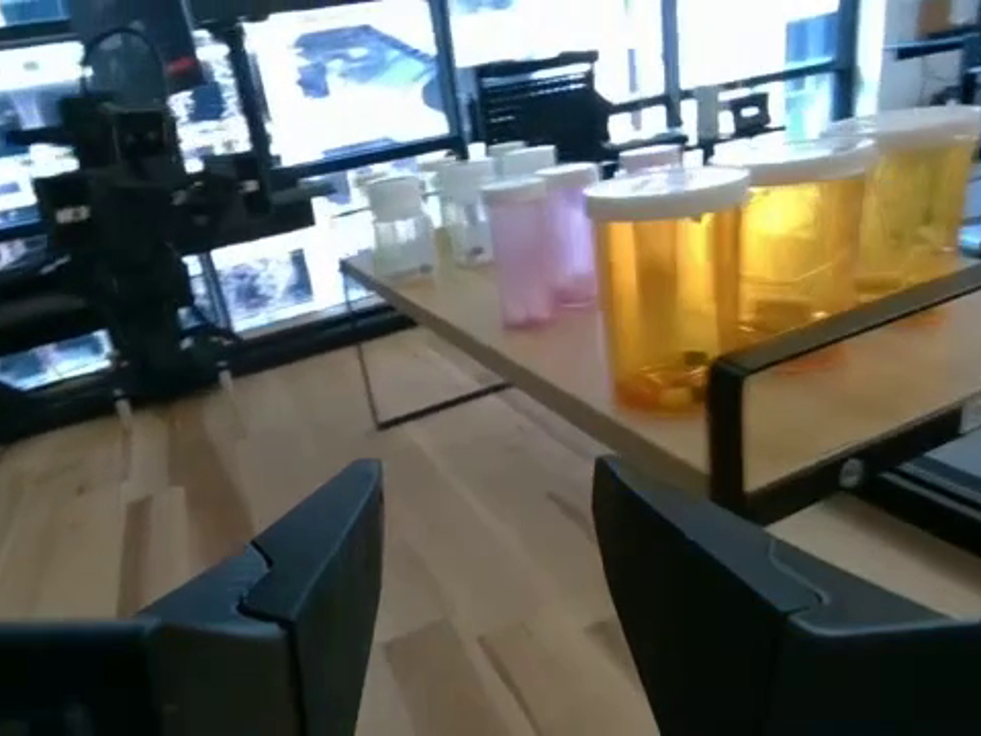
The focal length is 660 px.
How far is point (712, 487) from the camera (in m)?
0.169
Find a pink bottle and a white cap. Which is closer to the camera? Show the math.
Pink bottle: pixel (511, 195), depth ≈ 26.9 cm
White cap: pixel (665, 193), depth ≈ 17.7 cm
Comparison: 17.7 < 26.9
Closer to the camera: white cap
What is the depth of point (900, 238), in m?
0.219
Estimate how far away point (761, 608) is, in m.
0.061
